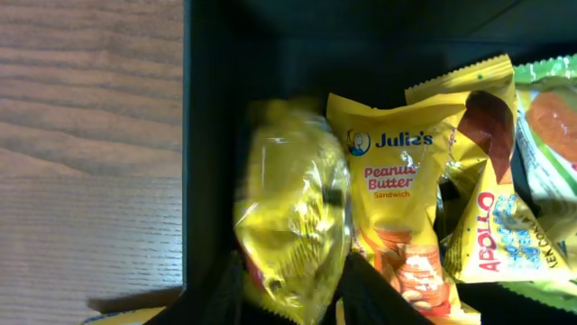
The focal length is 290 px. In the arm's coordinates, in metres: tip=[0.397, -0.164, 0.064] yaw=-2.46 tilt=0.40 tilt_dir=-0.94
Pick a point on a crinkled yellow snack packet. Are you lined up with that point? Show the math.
Crinkled yellow snack packet: at (293, 208)
Spot straight below the gripper: (287, 216)
Offset right in the picture ≈ 0.002 m
Offset up in the picture ≈ 0.018 m
Picture right, in the arm's axes = (cos(yaw), sin(yaw)) = (cos(-2.46), sin(-2.46)) = (-0.777, -0.630)
Picture up, in the arm's axes = (-sin(yaw), cos(yaw)) = (0.630, -0.777)
Move = offset right × picture right + offset up × picture up = 0.002 × (-0.777, -0.630) + 0.018 × (0.630, -0.777) = (0.010, -0.015) m
Goal = tip + move = (0.397, -0.164) + (0.010, -0.015) = (0.407, -0.179) m
Distance to move = √(0.010² + (-0.015)²) = 0.018 m
Lined up (within 0.02 m)? 0.018 < 0.02, so yes
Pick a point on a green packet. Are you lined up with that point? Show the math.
Green packet: at (550, 127)
Spot straight below the gripper: (287, 216)
Offset right in the picture ≈ 0.123 m
Offset up in the picture ≈ 0.050 m
Picture right, in the arm's axes = (cos(yaw), sin(yaw)) = (cos(-2.46), sin(-2.46)) = (-0.777, -0.630)
Picture up, in the arm's axes = (-sin(yaw), cos(yaw)) = (0.630, -0.777)
Move = offset right × picture right + offset up × picture up = 0.123 × (-0.777, -0.630) + 0.050 × (0.630, -0.777) = (-0.064, -0.116) m
Goal = tip + move = (0.397, -0.164) + (-0.064, -0.116) = (0.333, -0.280) m
Distance to move = √((-0.064)² + (-0.116)²) = 0.132 m
Lined up (within 0.02 m)? 0.132 ≥ 0.02, so no
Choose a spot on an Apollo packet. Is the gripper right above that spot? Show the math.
Apollo packet: at (491, 227)
Spot straight below the gripper: (287, 216)
Offset right in the picture ≈ 0.089 m
Offset up in the picture ≈ 0.005 m (measured in the arm's xy plane; from this camera angle, the point appears below the landing spot)
Picture right, in the arm's axes = (cos(yaw), sin(yaw)) = (cos(-2.46), sin(-2.46)) = (-0.777, -0.630)
Picture up, in the arm's axes = (-sin(yaw), cos(yaw)) = (0.630, -0.777)
Move = offset right × picture right + offset up × picture up = 0.089 × (-0.777, -0.630) + 0.005 × (0.630, -0.777) = (-0.066, -0.060) m
Goal = tip + move = (0.397, -0.164) + (-0.066, -0.060) = (0.331, -0.224) m
Distance to move = √((-0.066)² + (-0.060)²) = 0.089 m
Lined up (within 0.02 m)? 0.089 ≥ 0.02, so no
